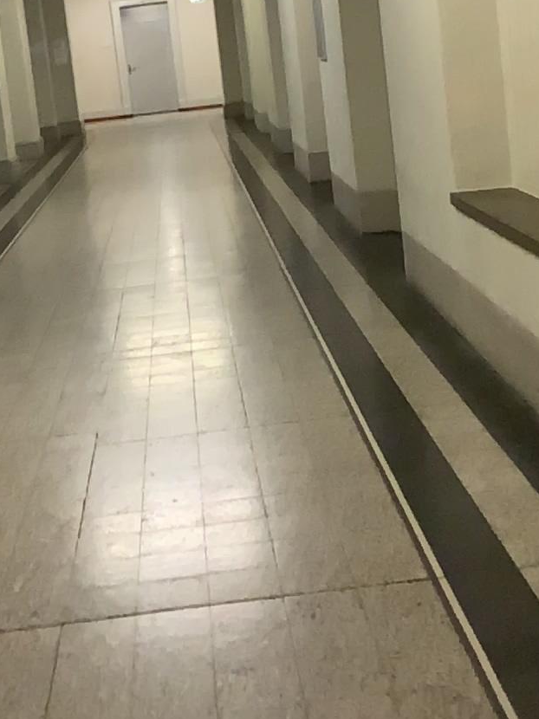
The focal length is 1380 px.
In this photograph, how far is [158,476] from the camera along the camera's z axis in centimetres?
490

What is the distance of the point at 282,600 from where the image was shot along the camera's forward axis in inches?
151

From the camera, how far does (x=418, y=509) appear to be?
14.4ft

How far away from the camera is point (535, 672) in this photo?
3.28 m

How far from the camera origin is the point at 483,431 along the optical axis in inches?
195
